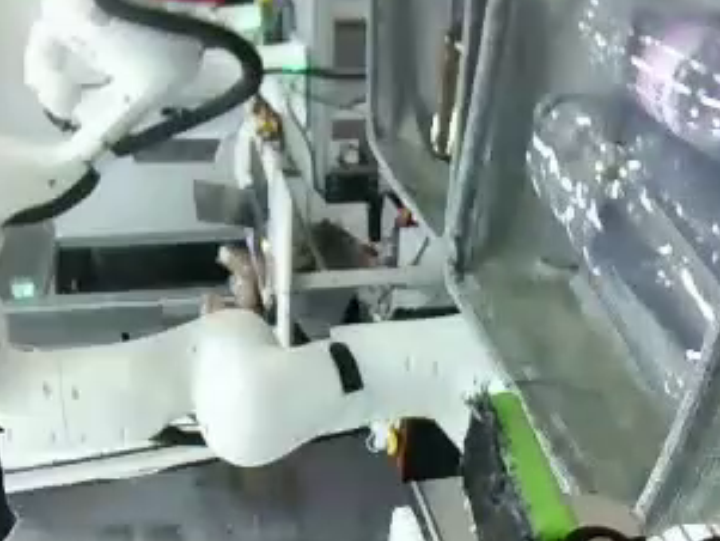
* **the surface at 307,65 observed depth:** 210.8 cm.
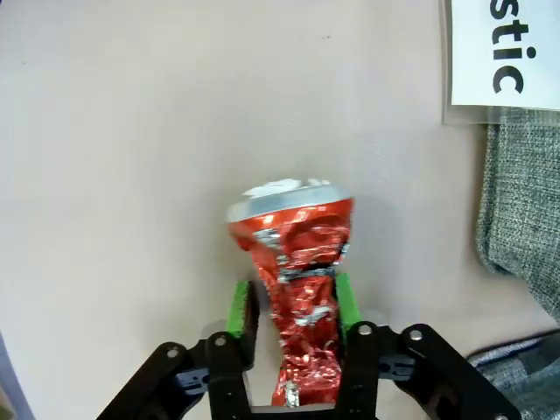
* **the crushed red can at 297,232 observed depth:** 10.5 cm.
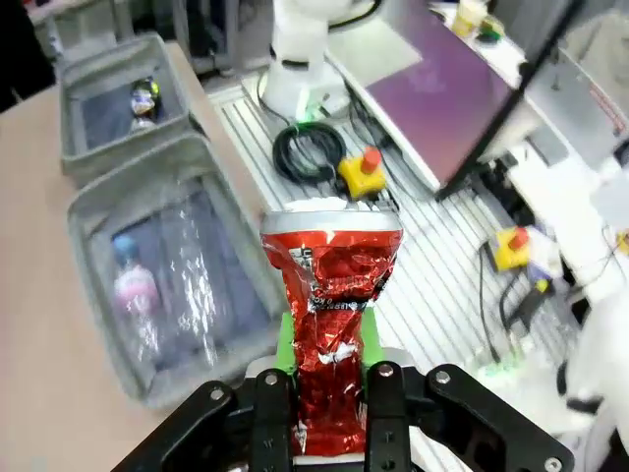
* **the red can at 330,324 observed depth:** 11.0 cm.
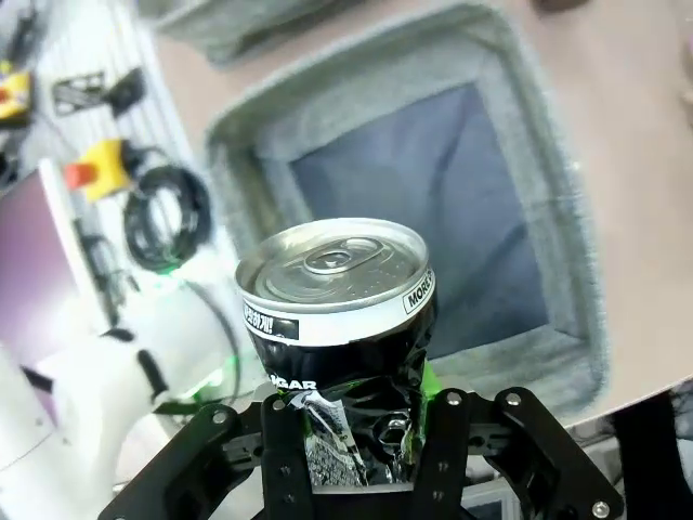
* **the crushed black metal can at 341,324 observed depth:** 9.9 cm.
